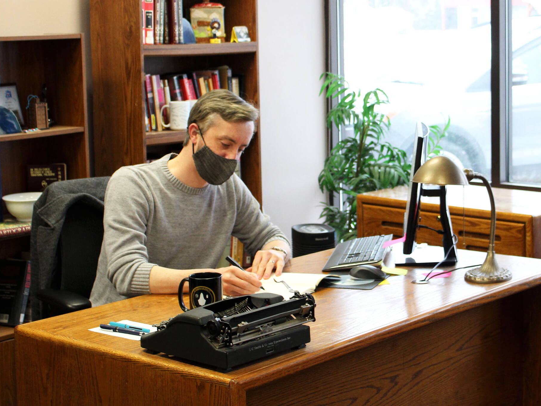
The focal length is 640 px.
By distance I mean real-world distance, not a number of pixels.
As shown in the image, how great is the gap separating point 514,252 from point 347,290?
113 centimetres

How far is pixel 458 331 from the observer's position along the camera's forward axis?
1.82m

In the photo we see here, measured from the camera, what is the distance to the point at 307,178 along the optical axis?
418 cm

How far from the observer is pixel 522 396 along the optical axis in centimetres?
210

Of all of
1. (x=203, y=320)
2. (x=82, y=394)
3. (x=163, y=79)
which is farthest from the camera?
(x=163, y=79)

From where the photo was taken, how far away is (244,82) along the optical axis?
333cm

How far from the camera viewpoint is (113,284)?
1.86 m

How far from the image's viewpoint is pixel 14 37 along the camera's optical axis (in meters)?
2.48

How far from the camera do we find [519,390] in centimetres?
208

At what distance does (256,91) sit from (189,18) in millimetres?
501

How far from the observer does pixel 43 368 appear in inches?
58.1

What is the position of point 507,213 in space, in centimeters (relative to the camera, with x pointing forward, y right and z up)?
(257, 95, -4)

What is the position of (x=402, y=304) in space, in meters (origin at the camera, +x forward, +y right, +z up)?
(1.59, 0.33, -0.25)

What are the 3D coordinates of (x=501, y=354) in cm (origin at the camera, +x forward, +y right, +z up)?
(200, 72, -48)

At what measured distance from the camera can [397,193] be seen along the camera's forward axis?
3.13 meters

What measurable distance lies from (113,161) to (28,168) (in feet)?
1.20

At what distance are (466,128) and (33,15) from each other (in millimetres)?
2360

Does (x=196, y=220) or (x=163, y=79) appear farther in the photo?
(x=163, y=79)

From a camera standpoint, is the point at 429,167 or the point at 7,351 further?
the point at 7,351

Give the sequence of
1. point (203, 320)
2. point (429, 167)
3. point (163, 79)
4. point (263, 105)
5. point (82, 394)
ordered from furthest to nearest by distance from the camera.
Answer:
point (263, 105) > point (163, 79) > point (429, 167) > point (82, 394) > point (203, 320)

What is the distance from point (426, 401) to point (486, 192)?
164 cm

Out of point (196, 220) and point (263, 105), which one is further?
point (263, 105)

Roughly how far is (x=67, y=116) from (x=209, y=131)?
1075 mm
